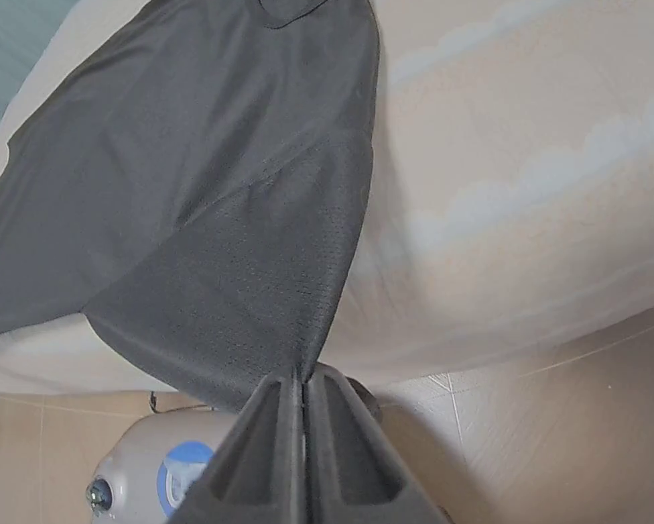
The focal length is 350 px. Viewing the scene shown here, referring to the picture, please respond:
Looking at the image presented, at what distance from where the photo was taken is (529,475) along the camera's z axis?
0.41 m

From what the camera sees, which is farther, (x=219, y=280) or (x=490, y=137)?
(x=219, y=280)

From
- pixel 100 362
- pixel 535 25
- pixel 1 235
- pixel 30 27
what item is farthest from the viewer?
pixel 30 27

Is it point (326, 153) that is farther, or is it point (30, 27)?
point (30, 27)

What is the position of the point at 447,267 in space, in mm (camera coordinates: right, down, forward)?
(47, 3, 134)

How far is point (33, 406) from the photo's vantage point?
910mm

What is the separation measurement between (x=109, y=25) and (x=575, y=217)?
700 millimetres

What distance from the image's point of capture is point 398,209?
0.443 ft

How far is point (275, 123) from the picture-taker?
17.3 centimetres

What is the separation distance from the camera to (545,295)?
0.463ft

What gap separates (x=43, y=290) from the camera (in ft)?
0.77

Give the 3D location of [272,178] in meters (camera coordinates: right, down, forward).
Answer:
(-0.025, -0.038, 0.155)

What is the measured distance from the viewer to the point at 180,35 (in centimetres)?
27.1

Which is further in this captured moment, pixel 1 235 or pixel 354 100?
pixel 1 235

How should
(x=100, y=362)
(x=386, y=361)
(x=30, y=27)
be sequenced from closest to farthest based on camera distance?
(x=386, y=361), (x=100, y=362), (x=30, y=27)

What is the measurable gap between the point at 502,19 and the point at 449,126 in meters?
0.07

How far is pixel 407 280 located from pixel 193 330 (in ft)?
0.30

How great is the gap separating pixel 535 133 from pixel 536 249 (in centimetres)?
4.4

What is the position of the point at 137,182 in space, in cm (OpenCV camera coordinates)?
(-13.7, -5.4, 22.2)

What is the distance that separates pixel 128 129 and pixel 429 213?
255 mm

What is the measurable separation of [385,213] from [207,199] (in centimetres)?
10.3

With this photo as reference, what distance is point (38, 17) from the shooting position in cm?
120.1

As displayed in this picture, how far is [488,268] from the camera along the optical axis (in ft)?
0.43
